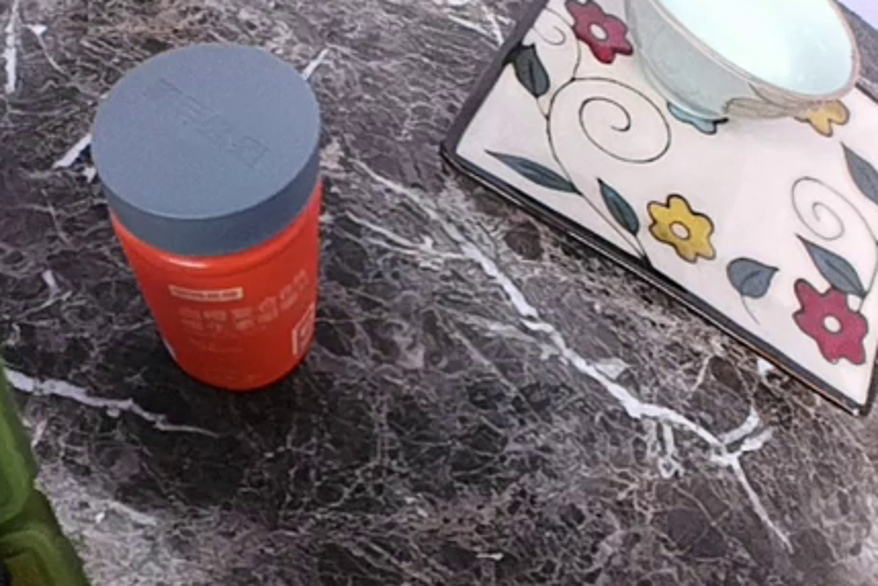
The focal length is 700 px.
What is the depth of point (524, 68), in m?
0.280
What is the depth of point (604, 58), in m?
0.298
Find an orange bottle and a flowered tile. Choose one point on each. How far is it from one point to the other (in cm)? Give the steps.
Orange bottle: at (207, 130), depth ≈ 14.3 cm
Flowered tile: at (758, 218), depth ≈ 27.3 cm
Offset across the image ≈ 21.1 cm
Depth offset = 27.3 - 14.3 = 13.0 cm
Straight-line distance = √(offset across the image² + depth offset²) = √(21.1² + 13.0²) = 24.8 cm
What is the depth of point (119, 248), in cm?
25.0
